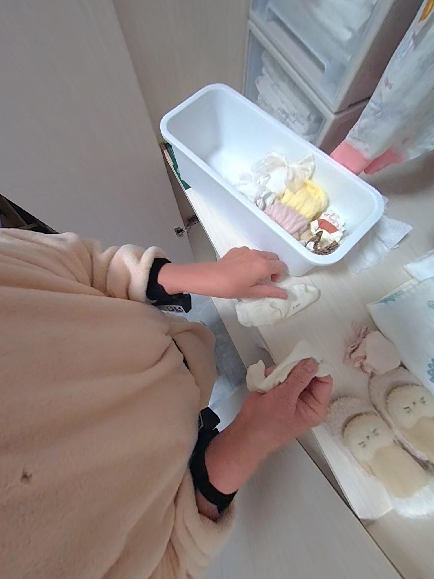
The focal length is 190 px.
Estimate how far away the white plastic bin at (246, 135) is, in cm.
34.2
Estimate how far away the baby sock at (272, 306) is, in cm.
34.6
